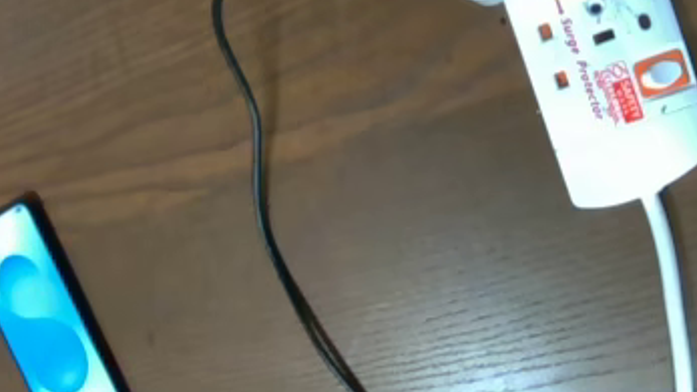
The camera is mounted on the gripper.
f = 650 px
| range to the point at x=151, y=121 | 40 centimeters |
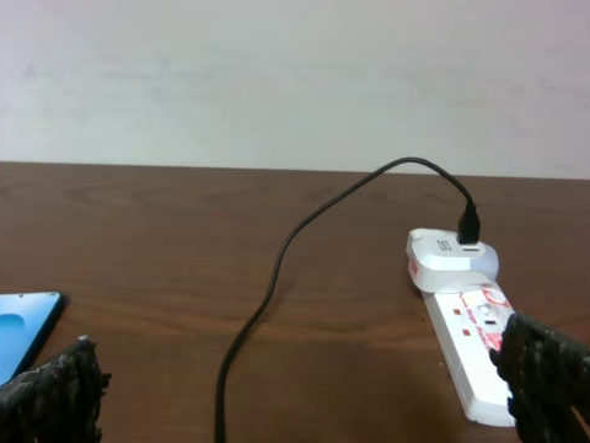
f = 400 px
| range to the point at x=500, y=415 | 9 centimeters |
